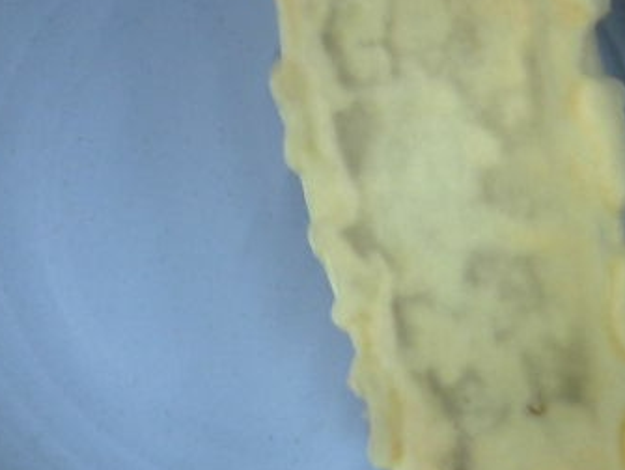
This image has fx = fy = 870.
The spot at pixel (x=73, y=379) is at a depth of 21.8 cm.
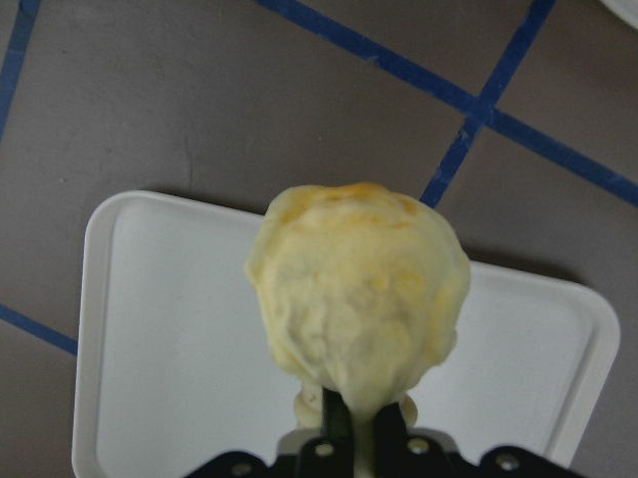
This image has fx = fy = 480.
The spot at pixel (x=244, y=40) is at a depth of 24.5 cm.
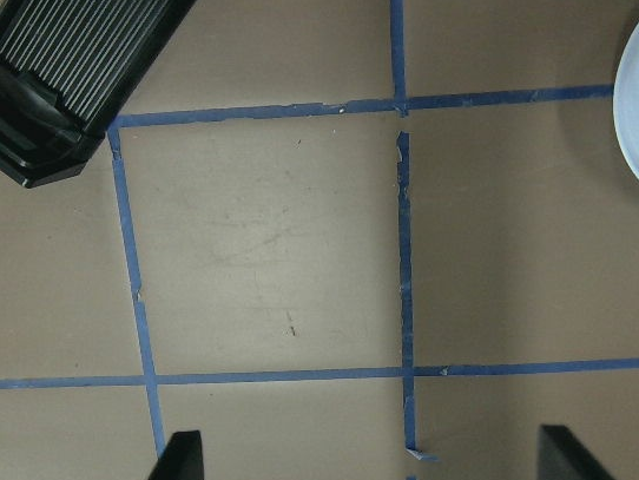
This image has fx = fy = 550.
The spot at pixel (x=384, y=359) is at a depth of 49.9 cm.
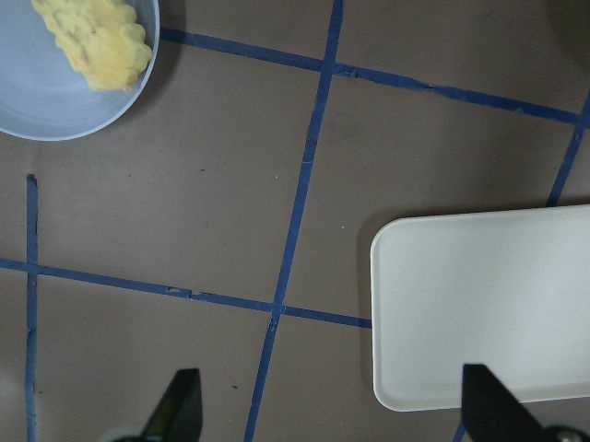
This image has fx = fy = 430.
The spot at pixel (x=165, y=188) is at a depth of 39.6 cm.
